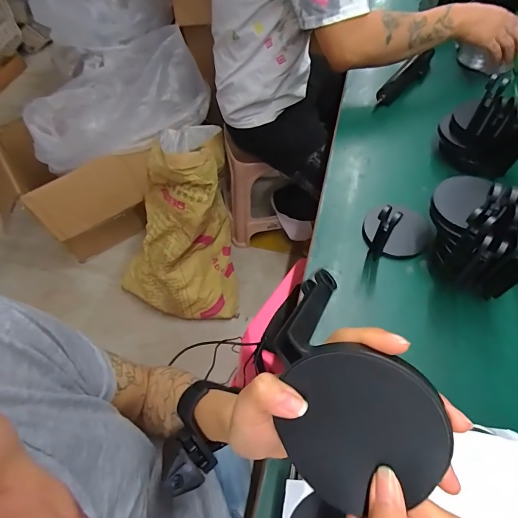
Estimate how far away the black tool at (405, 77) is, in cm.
72.8
